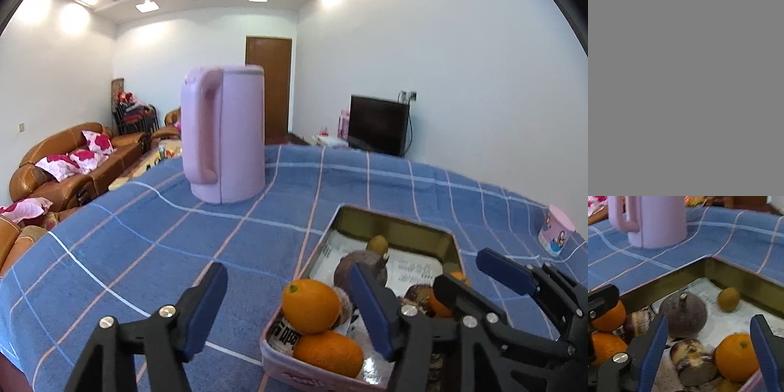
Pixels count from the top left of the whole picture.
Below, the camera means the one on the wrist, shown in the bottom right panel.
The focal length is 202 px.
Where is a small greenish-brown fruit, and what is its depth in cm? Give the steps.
Position in the image: (728, 299)
Opposite edges: (722, 311), (734, 287)
Apparent size = √((734 - 722)² + (311 - 287)²) = 27 px
True size ≈ 3.1 cm
Distance from the camera = focal length · true size / apparent size = 202 · 3.1 / 27 = 23.2 cm
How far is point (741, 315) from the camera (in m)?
0.234
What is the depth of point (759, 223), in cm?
39.9
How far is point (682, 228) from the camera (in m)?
0.431
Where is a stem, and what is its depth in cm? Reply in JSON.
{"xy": [683, 296], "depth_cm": 17.7}
